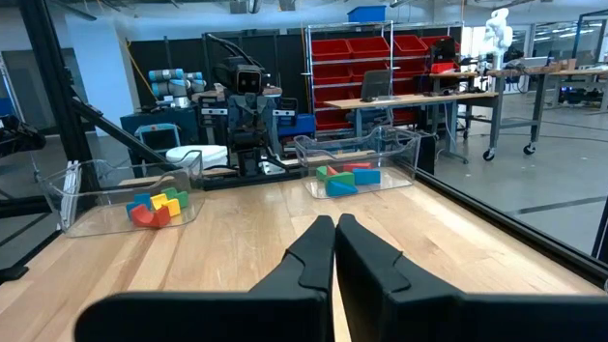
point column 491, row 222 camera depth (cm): 48.8
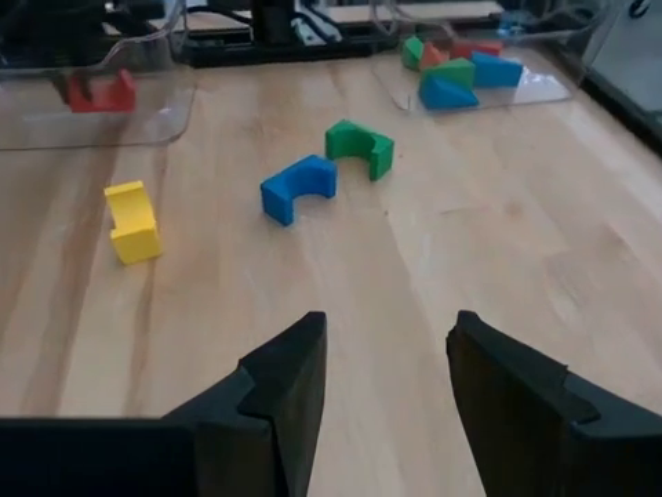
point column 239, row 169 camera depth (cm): 42.6
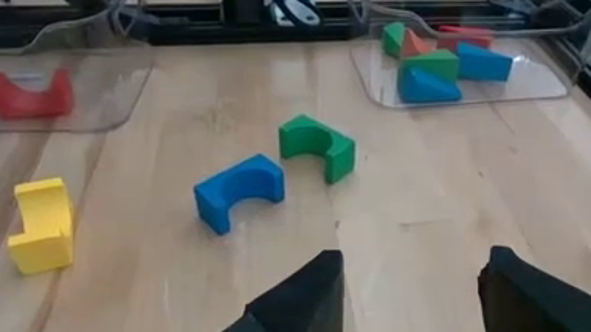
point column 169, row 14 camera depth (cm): 62.6
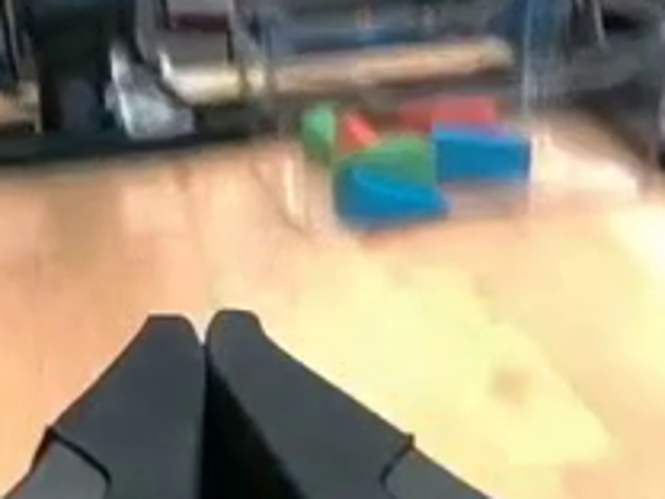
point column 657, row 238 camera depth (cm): 63.1
